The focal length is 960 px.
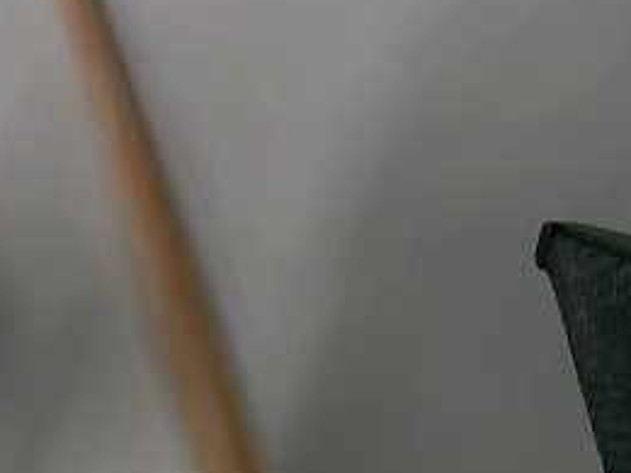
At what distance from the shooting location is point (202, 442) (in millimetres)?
116

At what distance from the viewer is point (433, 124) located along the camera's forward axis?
0.448 feet

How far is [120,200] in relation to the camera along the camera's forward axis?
12.4cm

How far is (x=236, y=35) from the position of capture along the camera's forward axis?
135 millimetres

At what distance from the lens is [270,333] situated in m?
0.121

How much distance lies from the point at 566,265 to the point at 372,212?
30 mm

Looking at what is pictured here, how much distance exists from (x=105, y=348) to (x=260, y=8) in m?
0.054

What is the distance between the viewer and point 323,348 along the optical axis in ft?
0.399

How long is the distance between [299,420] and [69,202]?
0.131 ft

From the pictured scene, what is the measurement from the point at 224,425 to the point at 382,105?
4.9 centimetres

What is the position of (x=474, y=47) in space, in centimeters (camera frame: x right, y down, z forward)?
(2.2, -2.7, 14.3)

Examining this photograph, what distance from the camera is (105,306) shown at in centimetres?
11.9

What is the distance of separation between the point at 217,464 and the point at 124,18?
6.2cm

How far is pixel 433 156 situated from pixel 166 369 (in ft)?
0.152

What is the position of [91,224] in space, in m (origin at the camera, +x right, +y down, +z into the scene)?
(-0.029, -0.001, 0.122)

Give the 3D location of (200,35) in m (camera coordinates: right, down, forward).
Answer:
(-0.016, -0.028, 0.134)

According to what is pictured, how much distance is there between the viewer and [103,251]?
4.78 inches

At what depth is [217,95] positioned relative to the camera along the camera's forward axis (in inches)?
5.19
